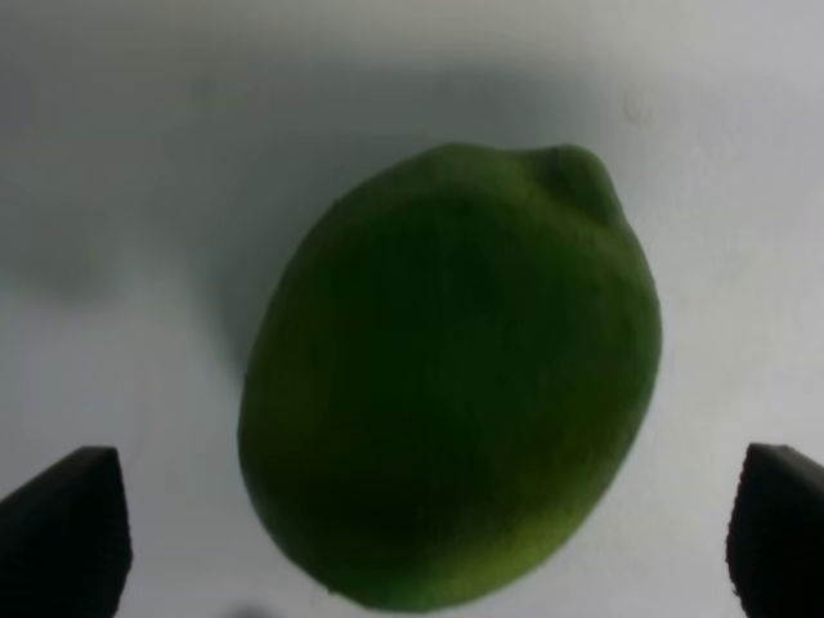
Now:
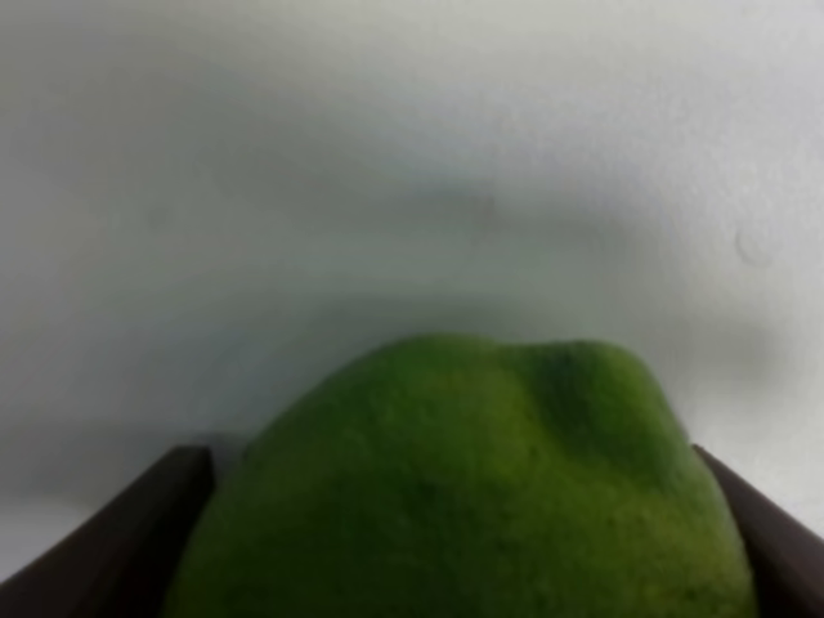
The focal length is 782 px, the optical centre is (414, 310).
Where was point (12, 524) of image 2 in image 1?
[103, 328]
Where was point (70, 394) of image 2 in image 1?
[149, 229]
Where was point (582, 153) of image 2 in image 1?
[518, 53]
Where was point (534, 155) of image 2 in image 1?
[485, 53]
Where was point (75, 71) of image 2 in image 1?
out of view
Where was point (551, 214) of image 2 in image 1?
[497, 97]
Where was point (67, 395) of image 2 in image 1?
[148, 230]
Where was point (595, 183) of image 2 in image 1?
[527, 74]
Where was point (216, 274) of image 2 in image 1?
[258, 140]
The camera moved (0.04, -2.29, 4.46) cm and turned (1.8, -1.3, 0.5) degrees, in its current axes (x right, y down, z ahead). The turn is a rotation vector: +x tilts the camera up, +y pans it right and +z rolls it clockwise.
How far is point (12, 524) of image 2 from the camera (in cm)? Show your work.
In image 1: (103, 328)
Lens distortion: small
Without the rotation = (103, 328) rotated by (-1.8, 1.3, -0.5) degrees = (123, 355)
Parallax in y = 355 - 524 = -169 px
Pixels from centre = 355 - 310 = 45 px
Depth = (focal length * move down - pixels from centre * move ahead) / parallax = (782 * (-2.29) - 45 * 4.46) / (-169) = (-1790.78 - 200.7) / (-169) = -1991.48 / (-169) = 11.8 cm
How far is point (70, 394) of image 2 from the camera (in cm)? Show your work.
In image 1: (149, 229)
Lens distortion: small
Without the rotation = (149, 229) rotated by (-1.8, 1.3, -0.5) degrees = (169, 256)
Parallax in y = 256 - 394 = -138 px
Pixels from centre = 256 - 310 = -54 px
Depth = (focal length * move down - pixels from centre * move ahead) / parallax = (782 * (-2.29) - (-54) * 4.46) / (-138) = (-1790.78 - (-240.84)) / (-138) = -1549.94 / (-138) = 11.2 cm
